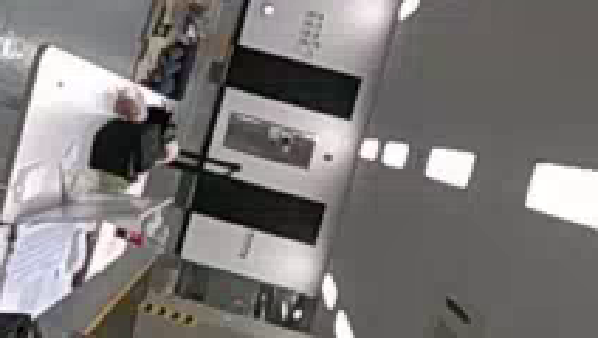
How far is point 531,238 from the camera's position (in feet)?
11.685

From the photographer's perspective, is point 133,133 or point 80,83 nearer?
point 80,83

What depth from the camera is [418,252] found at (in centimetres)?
544.6

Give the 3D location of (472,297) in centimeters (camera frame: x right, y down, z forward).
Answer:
(112.2, 83.7, 412.0)

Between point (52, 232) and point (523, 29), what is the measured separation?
13.145 feet

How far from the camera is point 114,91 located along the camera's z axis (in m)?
1.546

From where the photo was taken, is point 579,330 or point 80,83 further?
point 579,330

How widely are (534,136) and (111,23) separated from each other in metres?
2.679

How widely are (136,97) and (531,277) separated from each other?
8.490 feet

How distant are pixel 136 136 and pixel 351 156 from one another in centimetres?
821.7

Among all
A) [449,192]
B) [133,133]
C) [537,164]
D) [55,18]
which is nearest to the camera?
[133,133]

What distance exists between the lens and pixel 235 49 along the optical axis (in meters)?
9.424

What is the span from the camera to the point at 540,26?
420.1 centimetres

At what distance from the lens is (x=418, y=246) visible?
5.537 metres

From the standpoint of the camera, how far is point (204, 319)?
7541mm

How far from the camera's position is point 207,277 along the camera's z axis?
9.558 meters

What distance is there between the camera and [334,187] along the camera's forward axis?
962.3 cm

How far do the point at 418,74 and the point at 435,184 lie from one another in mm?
2161

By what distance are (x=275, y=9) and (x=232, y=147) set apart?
226.0 cm

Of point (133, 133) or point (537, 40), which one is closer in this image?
point (133, 133)

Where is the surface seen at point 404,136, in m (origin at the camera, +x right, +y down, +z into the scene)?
(1.190, -0.378, 7.088)

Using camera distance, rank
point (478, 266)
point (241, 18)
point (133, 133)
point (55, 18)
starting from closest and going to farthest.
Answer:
point (133, 133), point (55, 18), point (478, 266), point (241, 18)

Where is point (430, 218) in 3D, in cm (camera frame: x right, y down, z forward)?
(111.9, 42.3, 540.6)
